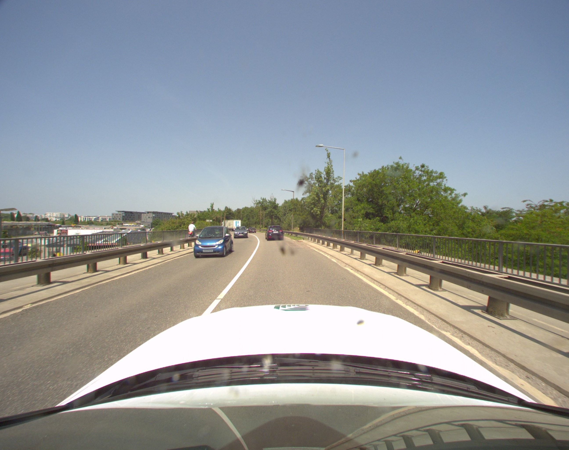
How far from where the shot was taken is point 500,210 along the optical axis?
26420 millimetres

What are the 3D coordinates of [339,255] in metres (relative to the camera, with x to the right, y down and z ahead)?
(2.37, 1.45, 9.97)

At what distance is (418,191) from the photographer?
19.5 m

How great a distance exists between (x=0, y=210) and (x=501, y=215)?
45.1 m

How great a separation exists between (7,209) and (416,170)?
3353 centimetres

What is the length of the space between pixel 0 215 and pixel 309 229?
2778 centimetres

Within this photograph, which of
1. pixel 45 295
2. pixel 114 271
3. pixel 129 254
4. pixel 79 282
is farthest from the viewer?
pixel 129 254

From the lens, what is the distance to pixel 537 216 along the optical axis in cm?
2139

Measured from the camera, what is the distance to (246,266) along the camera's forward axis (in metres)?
7.83

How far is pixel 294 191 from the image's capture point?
43.9 m

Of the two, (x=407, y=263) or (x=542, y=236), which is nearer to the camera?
(x=407, y=263)

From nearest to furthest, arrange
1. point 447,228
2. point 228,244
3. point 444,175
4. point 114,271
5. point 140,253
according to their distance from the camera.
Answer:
point 114,271 < point 140,253 < point 228,244 < point 447,228 < point 444,175

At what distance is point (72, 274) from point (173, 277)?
290cm

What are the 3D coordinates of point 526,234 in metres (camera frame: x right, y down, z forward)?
(22.36, 1.04, 19.97)

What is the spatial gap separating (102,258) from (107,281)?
42.7 inches

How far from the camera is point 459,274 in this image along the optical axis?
146 inches

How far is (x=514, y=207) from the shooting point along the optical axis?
28.2 meters

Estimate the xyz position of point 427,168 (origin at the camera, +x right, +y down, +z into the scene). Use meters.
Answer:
(13.72, -5.37, 20.94)

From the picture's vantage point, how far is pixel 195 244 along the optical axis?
52.0 ft

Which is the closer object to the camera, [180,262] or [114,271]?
[114,271]

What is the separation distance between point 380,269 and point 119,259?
9.14 metres

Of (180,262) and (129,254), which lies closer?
(129,254)

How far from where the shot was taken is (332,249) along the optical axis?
11951mm
